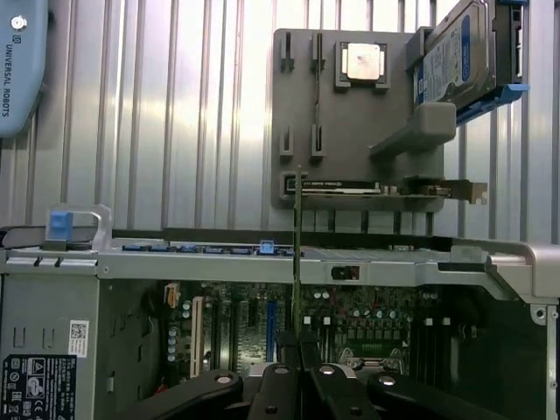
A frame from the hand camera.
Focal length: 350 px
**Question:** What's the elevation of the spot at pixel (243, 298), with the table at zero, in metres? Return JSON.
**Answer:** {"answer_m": 0.018}

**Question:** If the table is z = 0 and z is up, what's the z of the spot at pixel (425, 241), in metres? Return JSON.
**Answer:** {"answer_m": 0.018}

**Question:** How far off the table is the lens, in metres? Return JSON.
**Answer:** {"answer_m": 0.411}

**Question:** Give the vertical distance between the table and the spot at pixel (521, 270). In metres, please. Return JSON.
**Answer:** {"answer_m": 0.167}

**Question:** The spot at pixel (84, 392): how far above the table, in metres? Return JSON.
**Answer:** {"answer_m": 0.162}

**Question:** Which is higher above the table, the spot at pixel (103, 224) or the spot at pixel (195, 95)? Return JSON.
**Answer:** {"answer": "spot at pixel (103, 224)"}

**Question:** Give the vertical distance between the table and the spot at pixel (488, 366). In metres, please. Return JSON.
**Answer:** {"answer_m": 0.087}

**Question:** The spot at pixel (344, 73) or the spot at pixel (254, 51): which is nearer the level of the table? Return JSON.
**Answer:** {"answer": "spot at pixel (254, 51)"}

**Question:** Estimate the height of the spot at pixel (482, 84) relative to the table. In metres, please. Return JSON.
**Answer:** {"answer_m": 0.142}

